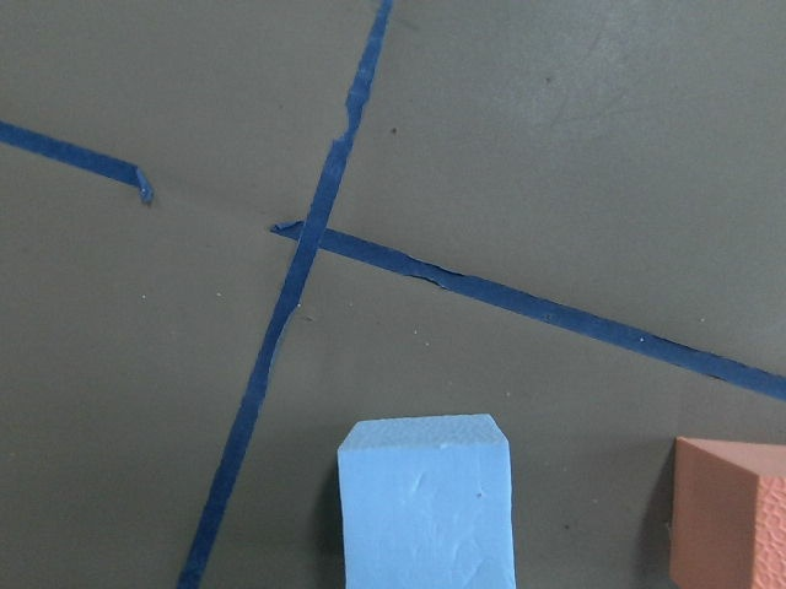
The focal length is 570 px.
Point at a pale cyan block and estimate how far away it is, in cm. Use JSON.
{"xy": [424, 479], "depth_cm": 19.2}
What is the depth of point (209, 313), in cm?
25.8
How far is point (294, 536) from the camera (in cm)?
25.1
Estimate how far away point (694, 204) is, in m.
0.247
